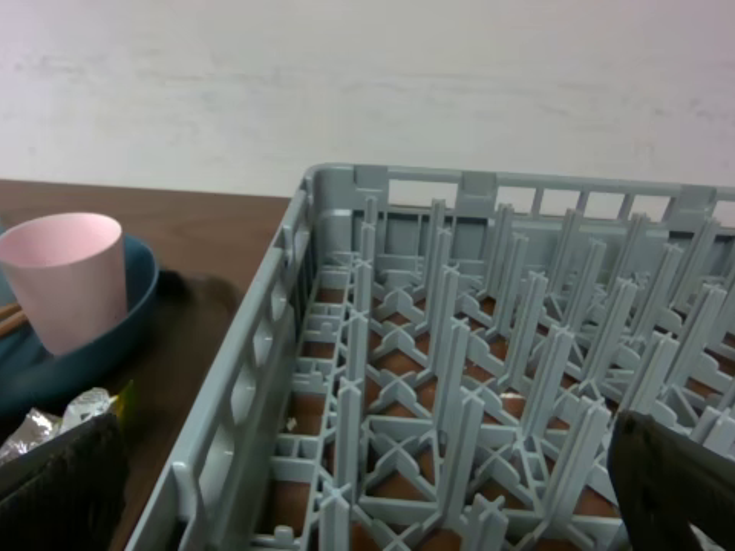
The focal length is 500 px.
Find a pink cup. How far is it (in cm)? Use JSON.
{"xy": [77, 238], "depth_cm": 34.4}
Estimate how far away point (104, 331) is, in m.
0.33
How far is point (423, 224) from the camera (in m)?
0.43
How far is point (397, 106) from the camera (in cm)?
53.9
